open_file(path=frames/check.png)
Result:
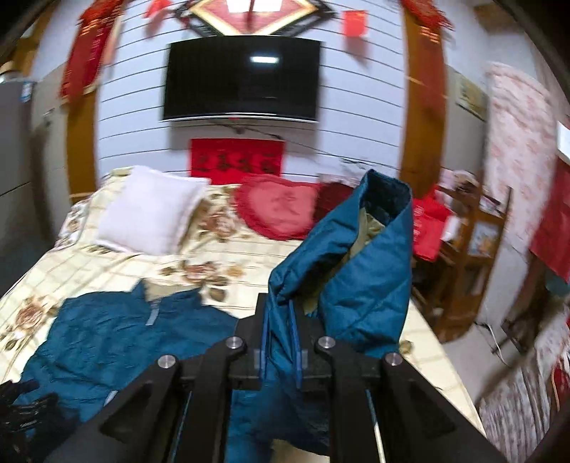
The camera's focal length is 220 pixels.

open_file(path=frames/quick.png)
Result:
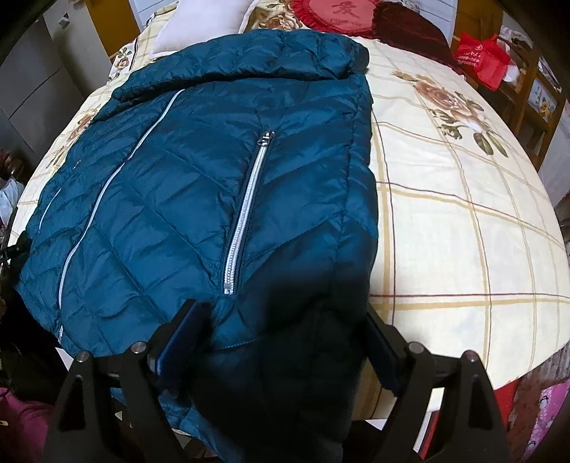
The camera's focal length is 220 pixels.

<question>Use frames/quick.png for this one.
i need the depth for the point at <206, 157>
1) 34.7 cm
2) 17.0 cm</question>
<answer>2) 17.0 cm</answer>
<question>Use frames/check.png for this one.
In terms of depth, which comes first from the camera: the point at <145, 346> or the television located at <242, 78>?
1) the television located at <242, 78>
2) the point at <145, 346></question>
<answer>2) the point at <145, 346></answer>
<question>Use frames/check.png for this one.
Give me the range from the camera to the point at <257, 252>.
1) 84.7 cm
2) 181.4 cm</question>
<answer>1) 84.7 cm</answer>
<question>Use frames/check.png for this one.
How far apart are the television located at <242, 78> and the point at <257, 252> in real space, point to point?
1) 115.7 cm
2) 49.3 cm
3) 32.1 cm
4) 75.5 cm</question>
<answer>4) 75.5 cm</answer>
